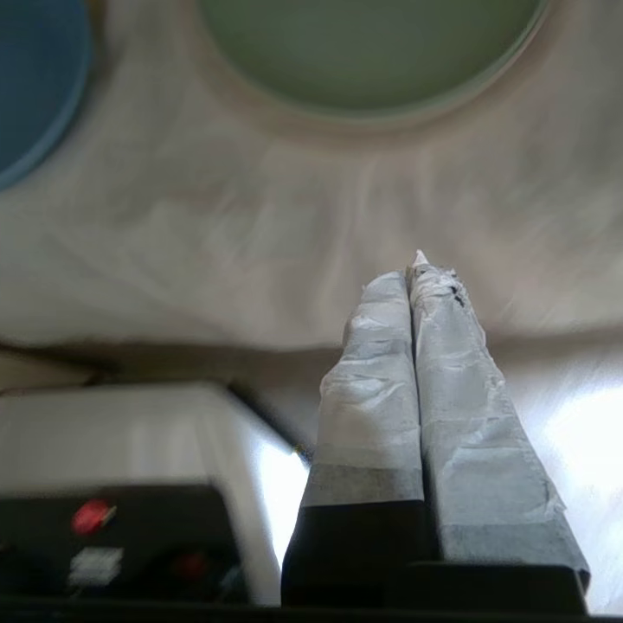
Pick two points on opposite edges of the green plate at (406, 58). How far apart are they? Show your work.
True size ≈ 14.7 cm
Edge pixels: (228, 58), (510, 58)
Size in the image = 510 − 228 = 282 px
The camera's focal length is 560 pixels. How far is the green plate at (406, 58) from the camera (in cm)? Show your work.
Distance from the camera = focal length × true size / size in the image = 560 × 14.7 / 282 = 29.2 cm
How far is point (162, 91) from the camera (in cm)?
32.4
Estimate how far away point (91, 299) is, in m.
0.382
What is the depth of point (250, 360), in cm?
50.9
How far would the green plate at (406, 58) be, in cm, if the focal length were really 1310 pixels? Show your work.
Distance from the camera = focal length × true size / size in the image = 1310 × 14.7 / 282 = 68.3 cm
